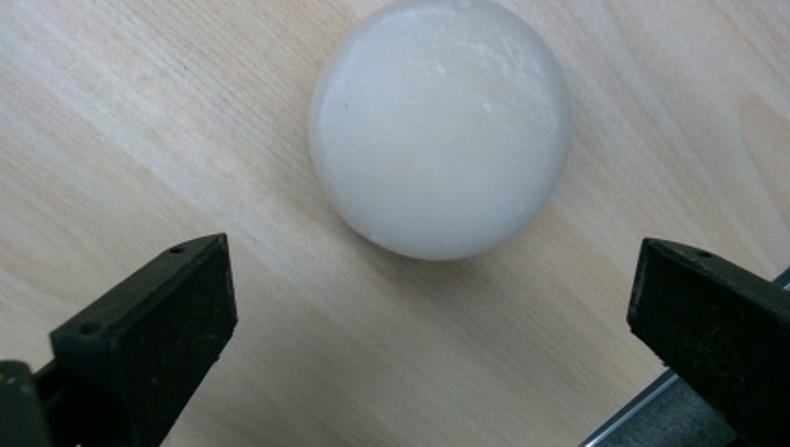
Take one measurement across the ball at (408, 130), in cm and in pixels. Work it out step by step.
Real span: about 6.3 cm
Edges: (310, 130), (569, 130)
Span in the image = 569 - 310 = 259 px
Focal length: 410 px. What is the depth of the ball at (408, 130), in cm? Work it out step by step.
Distance from the camera = focal length * real span / span in the image = 410 * 6.3 / 259 = 10.0 cm
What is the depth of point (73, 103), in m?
0.128
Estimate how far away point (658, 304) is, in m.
0.079
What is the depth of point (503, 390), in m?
0.155
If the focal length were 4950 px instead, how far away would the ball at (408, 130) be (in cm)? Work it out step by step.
Distance from the camera = focal length * real span / span in the image = 4950 * 6.3 / 259 = 120.4 cm
